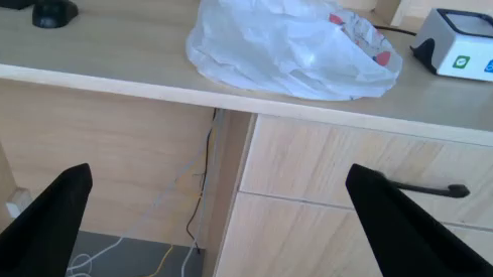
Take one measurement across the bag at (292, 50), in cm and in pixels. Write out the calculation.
True size ≈ 28.2 cm
Endpoints: (186, 50), (395, 50)
Size in the image = 395 − 186 = 209 px
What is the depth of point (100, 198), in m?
1.221
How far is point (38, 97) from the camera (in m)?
0.954
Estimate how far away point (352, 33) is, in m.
0.500
